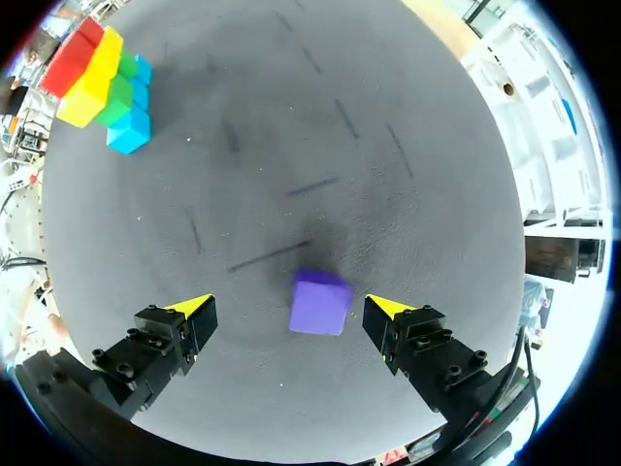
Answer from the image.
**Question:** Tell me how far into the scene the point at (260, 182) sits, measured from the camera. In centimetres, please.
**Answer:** ~13.4 centimetres

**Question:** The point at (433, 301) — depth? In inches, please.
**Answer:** ~5.3 inches

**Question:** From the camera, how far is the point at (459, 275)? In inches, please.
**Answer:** ~5.3 inches

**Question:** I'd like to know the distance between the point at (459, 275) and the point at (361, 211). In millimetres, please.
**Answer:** ~113 millimetres

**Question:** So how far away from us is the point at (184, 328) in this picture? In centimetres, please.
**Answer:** ~6.8 centimetres

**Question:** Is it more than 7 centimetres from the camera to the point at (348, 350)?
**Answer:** yep

